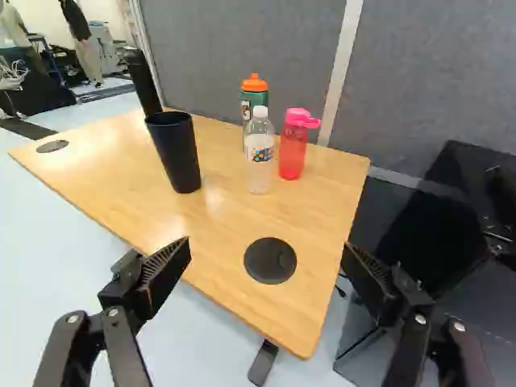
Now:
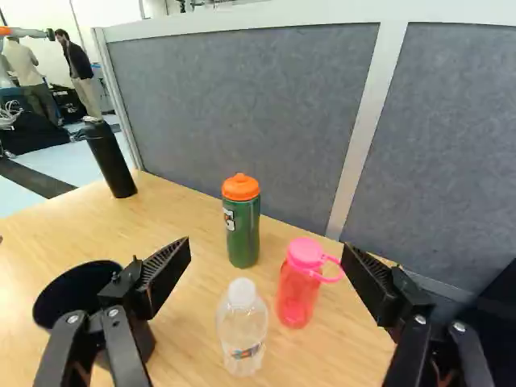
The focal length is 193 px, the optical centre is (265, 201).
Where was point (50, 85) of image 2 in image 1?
[49, 46]
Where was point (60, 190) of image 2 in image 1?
hidden
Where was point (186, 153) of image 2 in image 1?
[204, 84]
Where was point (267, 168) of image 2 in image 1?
[272, 90]
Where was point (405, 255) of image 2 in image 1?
[375, 153]
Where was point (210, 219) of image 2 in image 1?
[227, 134]
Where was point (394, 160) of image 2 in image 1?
[367, 69]
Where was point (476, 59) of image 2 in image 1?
out of view
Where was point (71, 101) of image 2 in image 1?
[71, 63]
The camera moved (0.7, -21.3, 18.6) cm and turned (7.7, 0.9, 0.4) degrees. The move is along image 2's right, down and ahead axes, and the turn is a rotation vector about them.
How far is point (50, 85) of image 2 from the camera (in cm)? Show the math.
Match in image 1: (49, 46)
Lens distortion: too large to triangulate
Depth ≈ 401.5 cm
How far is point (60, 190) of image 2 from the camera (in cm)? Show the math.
Match in image 1: hidden, so can't triangulate
Depth ≈ 200.9 cm
